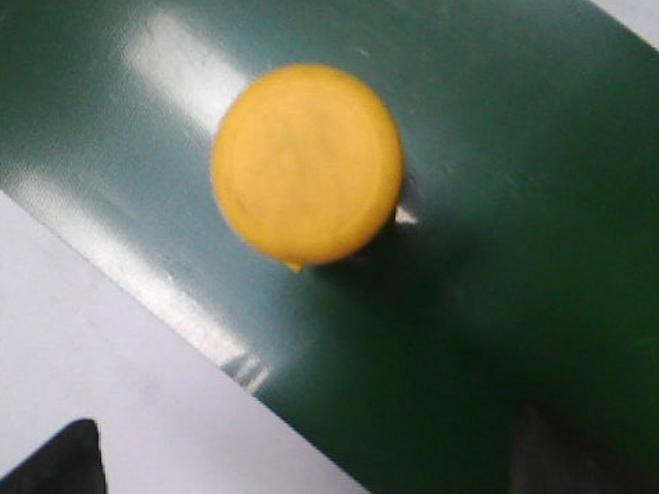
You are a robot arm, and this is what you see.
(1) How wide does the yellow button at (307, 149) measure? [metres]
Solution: Roughly 0.030 m.
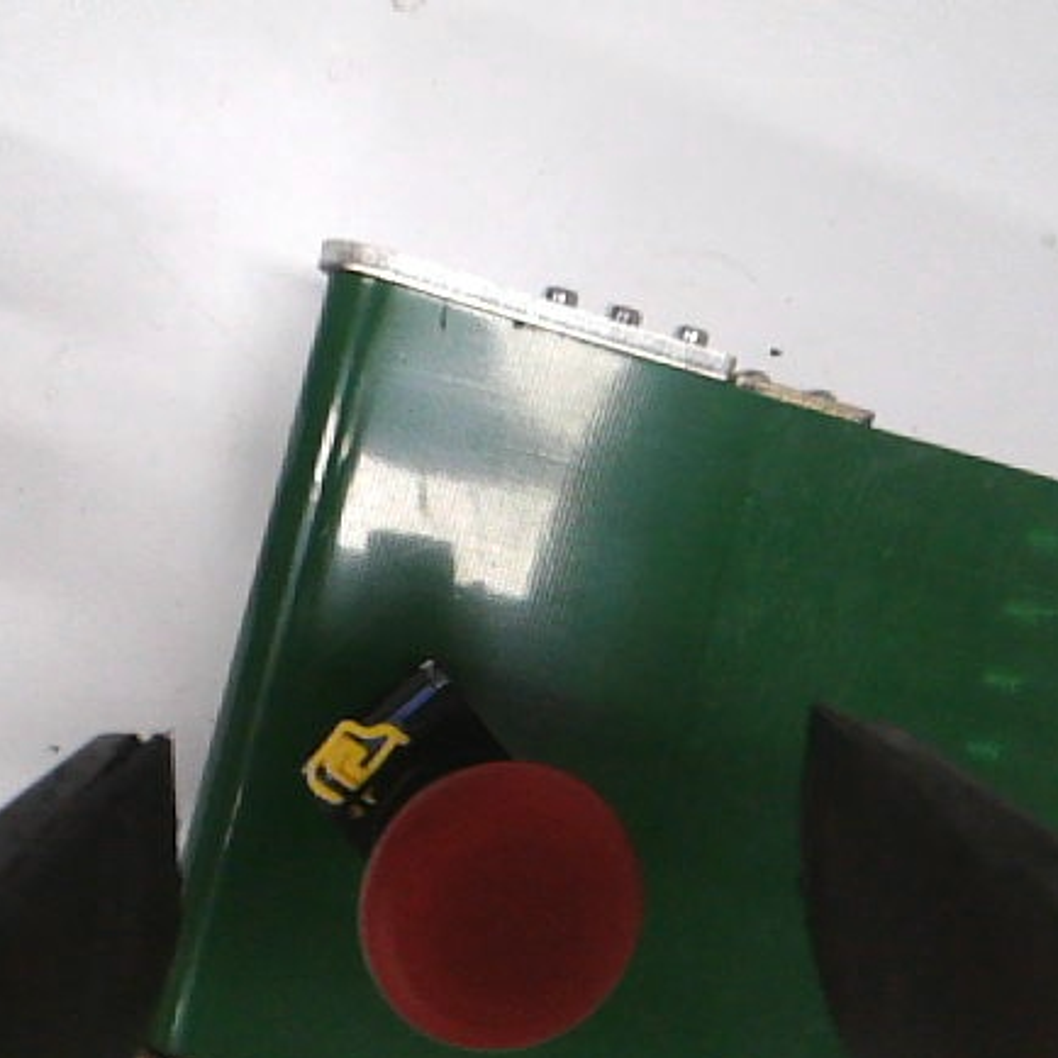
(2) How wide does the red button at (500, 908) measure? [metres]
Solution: Roughly 0.041 m.
